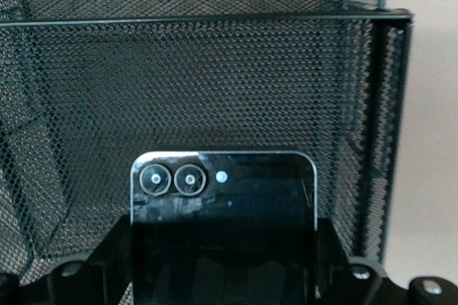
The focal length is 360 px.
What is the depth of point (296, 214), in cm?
13.9
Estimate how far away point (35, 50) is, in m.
0.287
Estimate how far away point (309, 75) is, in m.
0.310
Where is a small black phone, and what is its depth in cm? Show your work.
Pixel: (224, 220)
Edges: (132, 235), (314, 235)
Size in the image = 314 - 132 = 182 px
Actual size ~ 7.2 cm
Depth = focal length * actual size / size in the image = 360 * 7.2 / 182 = 14.2 cm
